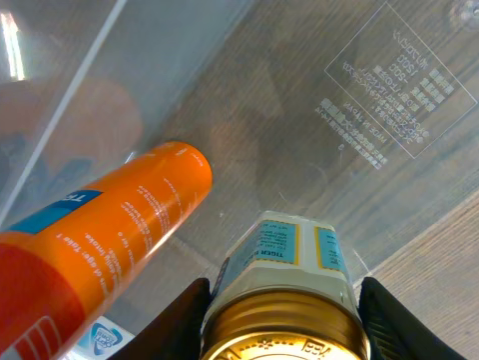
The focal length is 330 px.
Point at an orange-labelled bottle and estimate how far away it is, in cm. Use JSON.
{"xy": [52, 268], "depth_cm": 6.0}
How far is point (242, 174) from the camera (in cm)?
13.5
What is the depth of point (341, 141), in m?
0.127
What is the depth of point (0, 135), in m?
0.136
